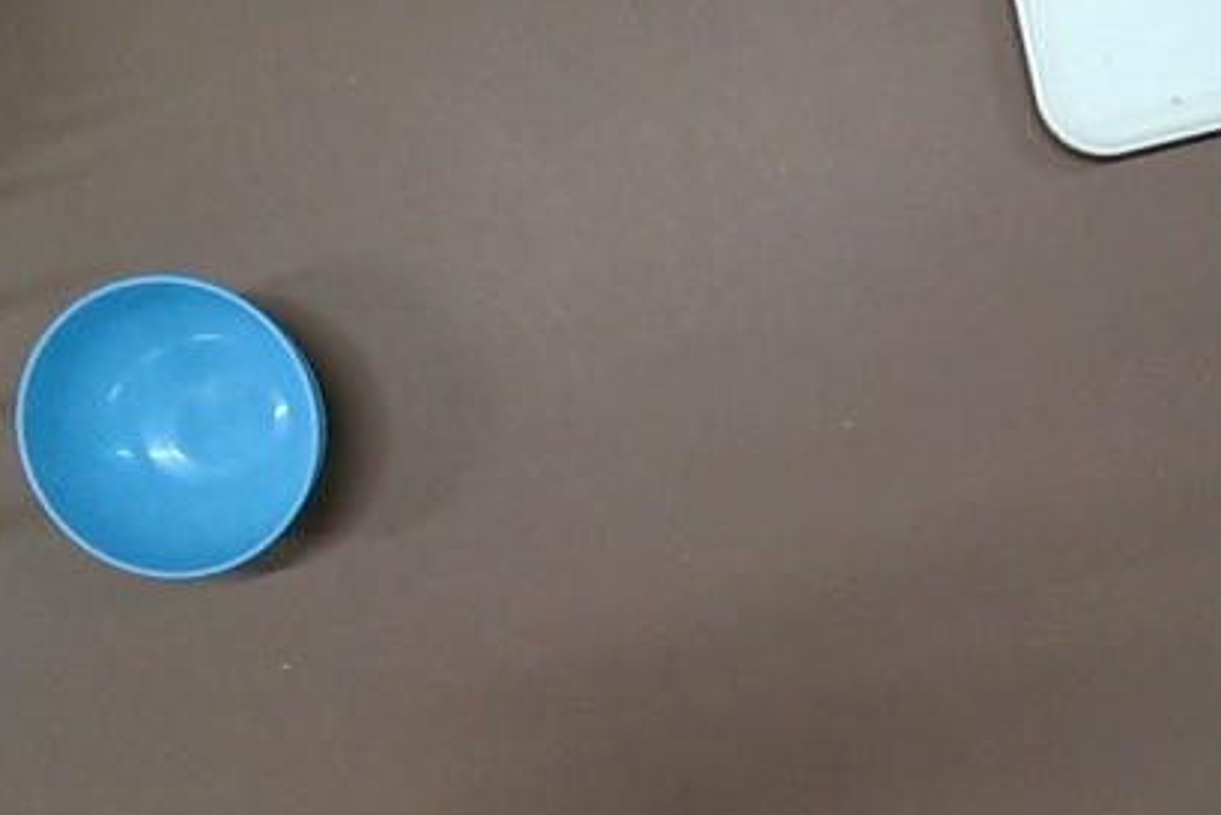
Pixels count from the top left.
(1) is the blue bowl thinner than 6 cm across
Return a boolean.
Solution: false
